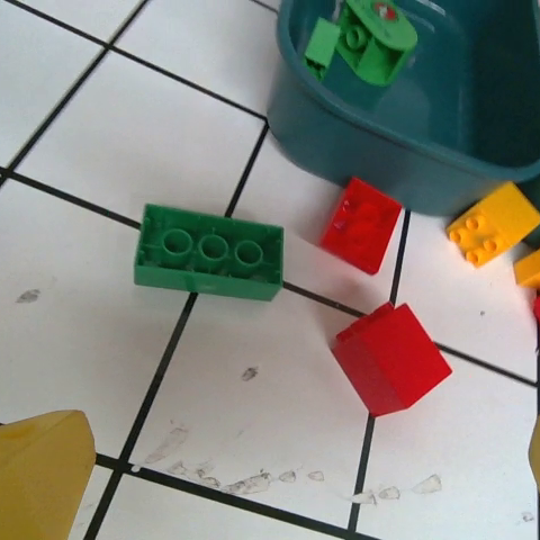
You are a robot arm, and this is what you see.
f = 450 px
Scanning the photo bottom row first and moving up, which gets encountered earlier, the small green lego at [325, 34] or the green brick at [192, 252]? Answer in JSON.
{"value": "the green brick"}
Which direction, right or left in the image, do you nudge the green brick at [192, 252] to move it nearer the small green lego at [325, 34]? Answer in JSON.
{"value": "right"}
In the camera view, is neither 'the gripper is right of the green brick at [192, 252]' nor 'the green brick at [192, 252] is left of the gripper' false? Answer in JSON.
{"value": "yes"}
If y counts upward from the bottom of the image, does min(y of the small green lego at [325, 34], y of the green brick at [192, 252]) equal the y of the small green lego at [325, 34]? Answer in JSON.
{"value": "no"}
